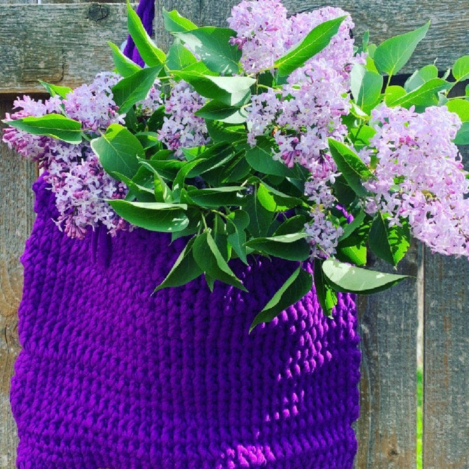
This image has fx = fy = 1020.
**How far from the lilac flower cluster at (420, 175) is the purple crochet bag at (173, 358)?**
352 mm.

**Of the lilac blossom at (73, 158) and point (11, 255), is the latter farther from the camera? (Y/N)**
Y.

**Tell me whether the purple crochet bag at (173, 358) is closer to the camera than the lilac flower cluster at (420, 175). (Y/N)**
N.

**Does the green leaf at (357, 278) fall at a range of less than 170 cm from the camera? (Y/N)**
Y.

